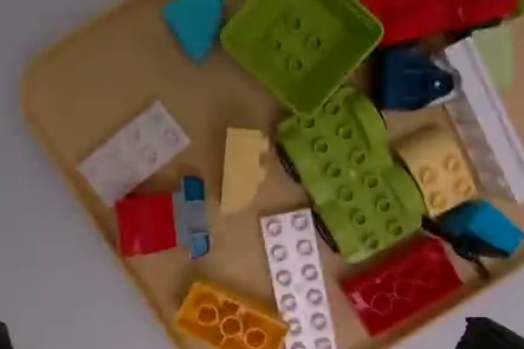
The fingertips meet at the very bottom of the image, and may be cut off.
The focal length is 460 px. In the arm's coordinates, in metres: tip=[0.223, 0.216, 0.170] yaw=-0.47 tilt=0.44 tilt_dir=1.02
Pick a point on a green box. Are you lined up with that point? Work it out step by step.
Green box: pixel (301, 34)
Spot straight below the gripper: (227, 228)
Gap right in the image ≈ 0.043 m
Gap up in the image ≈ 0.113 m
Image right, in the arm's axes = (cos(yaw), sin(yaw)) = (cos(-0.47), sin(-0.47)) = (0.892, -0.453)
Image up, in the arm's axes = (-sin(yaw), cos(yaw)) = (0.453, 0.892)
Move = gap right × image right + gap up × image up = 0.043 × (0.892, -0.453) + 0.113 × (0.453, 0.892) = (0.090, 0.081) m
Goal = tip + move = (0.223, 0.216) + (0.090, 0.081) = (0.313, 0.297) m
Length of the move = √(0.090² + 0.081²) = 0.121 m
Lined up (within 0.02 m)? 0.121 ≥ 0.02, so no
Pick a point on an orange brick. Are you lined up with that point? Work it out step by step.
Orange brick: pixel (231, 325)
Spot straight below the gripper: (227, 228)
Gap right in the image ≈ 0.002 m
Gap up in the image ≈ -0.056 m
Image right, in the arm's axes = (cos(yaw), sin(yaw)) = (cos(-0.47), sin(-0.47)) = (0.892, -0.453)
Image up, in the arm's axes = (-sin(yaw), cos(yaw)) = (0.453, 0.892)
Move = gap right × image right + gap up × image up = 0.002 × (0.892, -0.453) + (-0.056) × (0.453, 0.892) = (-0.024, -0.051) m
Goal = tip + move = (0.223, 0.216) + (-0.024, -0.051) = (0.199, 0.165) m
Length of the move = √((-0.024)² + (-0.051)²) = 0.056 m
Lined up (within 0.02 m)? 0.056 ≥ 0.02, so no
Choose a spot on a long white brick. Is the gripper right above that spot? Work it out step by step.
Long white brick: pixel (298, 286)
Spot straight below the gripper: (227, 228)
Gap right in the image ≈ 0.044 m
Gap up in the image ≈ -0.036 m
Image right, in the arm's axes = (cos(yaw), sin(yaw)) = (cos(-0.47), sin(-0.47)) = (0.892, -0.453)
Image up, in the arm's axes = (-sin(yaw), cos(yaw)) = (0.453, 0.892)
Move = gap right × image right + gap up × image up = 0.044 × (0.892, -0.453) + (-0.036) × (0.453, 0.892) = (0.023, -0.052) m
Goal = tip + move = (0.223, 0.216) + (0.023, -0.052) = (0.246, 0.164) m
Length of the move = √(0.023² + (-0.052)²) = 0.057 m
Lined up (within 0.02 m)? 0.057 ≥ 0.02, so no
